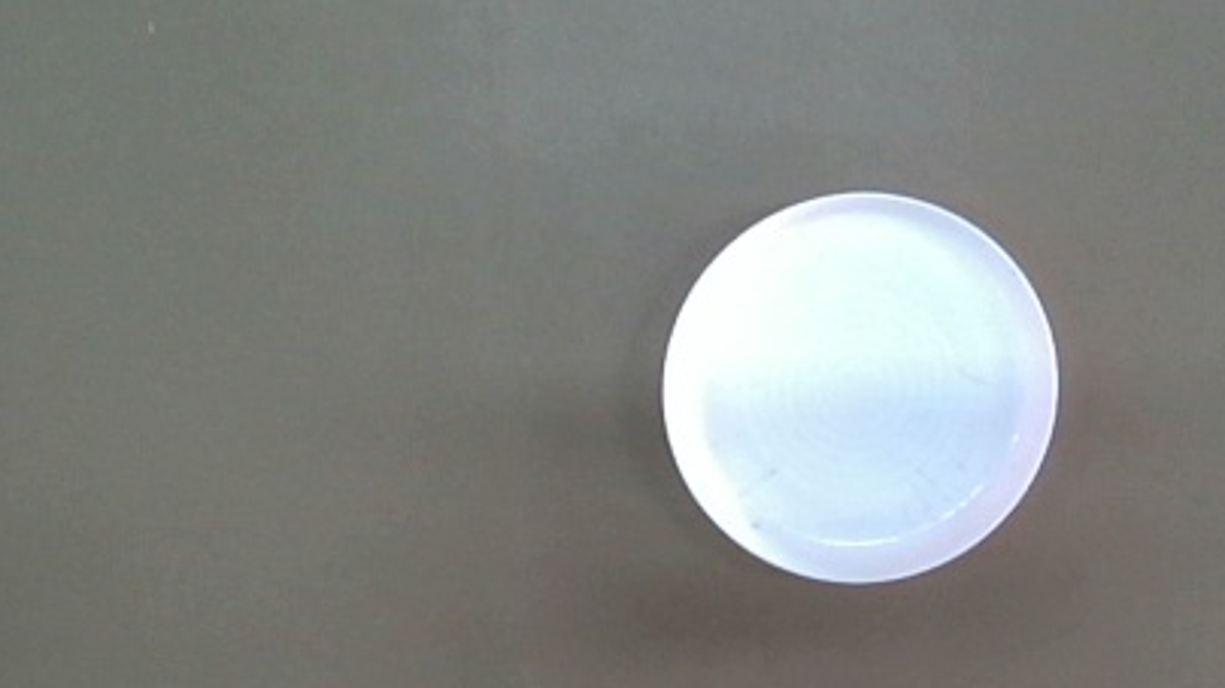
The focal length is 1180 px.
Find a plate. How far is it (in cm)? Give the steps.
Position in the image: (859, 392)
Edge pixels: (665, 389), (1056, 389)
Size in pixels = 1056 - 665 = 391 px
Actual size ≈ 18.5 cm
Distance from the camera = focal length * actual size / size in pixels = 1180 * 18.5 / 391 = 55.8 cm
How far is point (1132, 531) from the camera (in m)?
0.59
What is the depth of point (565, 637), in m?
0.59
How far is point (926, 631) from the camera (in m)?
0.60
